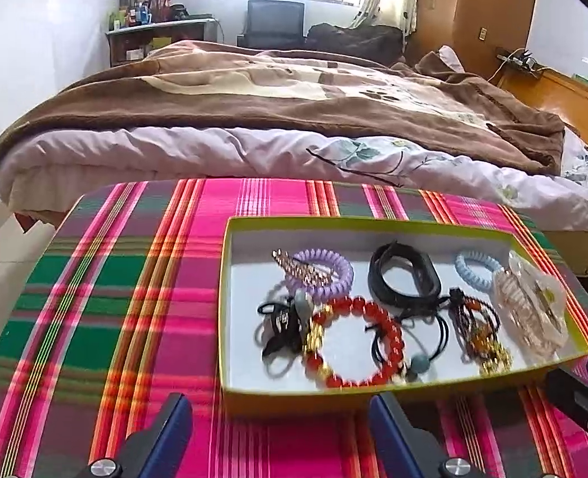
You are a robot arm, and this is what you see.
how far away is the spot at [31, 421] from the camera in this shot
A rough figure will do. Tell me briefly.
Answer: 14 cm or so.
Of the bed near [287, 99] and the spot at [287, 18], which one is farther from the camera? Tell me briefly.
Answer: The spot at [287, 18] is deeper.
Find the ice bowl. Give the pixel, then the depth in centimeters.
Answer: The camera can't see the ice bowl from here.
